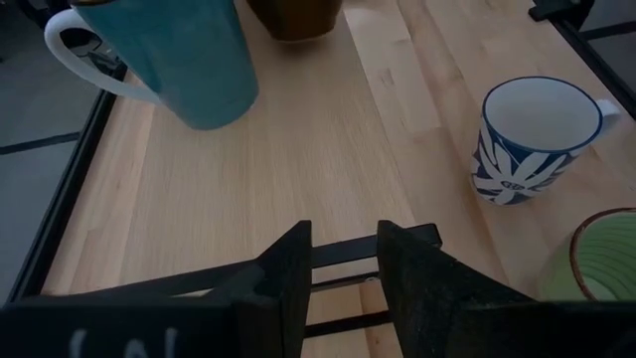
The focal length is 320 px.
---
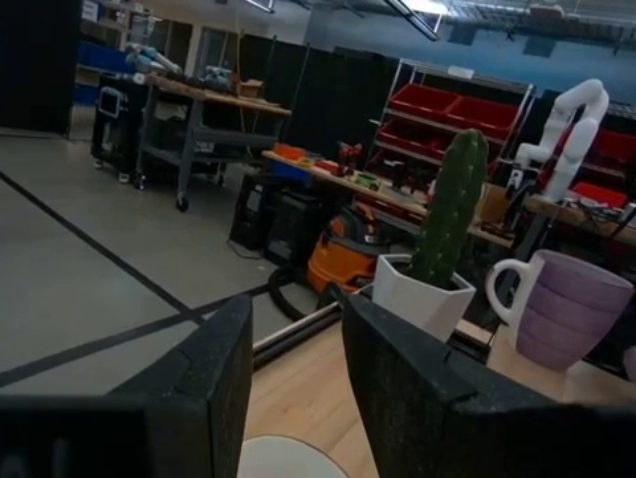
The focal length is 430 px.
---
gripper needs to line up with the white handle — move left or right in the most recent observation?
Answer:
Right.
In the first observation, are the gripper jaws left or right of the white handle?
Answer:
Right.
